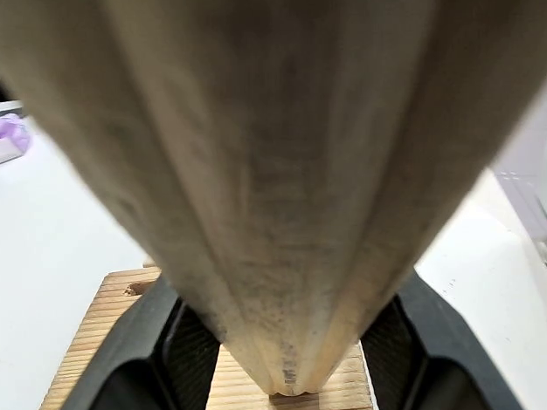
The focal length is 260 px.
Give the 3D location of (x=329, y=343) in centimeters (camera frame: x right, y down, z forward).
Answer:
(1.5, 3.7, 6.7)

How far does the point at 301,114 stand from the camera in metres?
0.04

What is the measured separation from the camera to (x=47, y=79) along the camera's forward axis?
0.04 metres

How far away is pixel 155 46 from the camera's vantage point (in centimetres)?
3.4

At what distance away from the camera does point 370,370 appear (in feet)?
0.22

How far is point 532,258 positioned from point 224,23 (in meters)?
0.33

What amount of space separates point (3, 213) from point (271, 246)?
0.50 metres

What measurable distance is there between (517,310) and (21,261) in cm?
49.5

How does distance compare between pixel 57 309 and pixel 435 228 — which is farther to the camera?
pixel 57 309

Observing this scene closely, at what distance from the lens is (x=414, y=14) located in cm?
3.1

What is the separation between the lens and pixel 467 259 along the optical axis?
24.2cm

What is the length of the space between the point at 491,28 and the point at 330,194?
27 mm

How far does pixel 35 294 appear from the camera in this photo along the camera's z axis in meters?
0.27

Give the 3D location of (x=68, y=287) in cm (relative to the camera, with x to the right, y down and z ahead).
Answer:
(-20.6, 8.3, 27.0)

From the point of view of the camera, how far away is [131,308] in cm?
6.1

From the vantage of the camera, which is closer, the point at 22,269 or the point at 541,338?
the point at 541,338

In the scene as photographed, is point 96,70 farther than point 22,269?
No
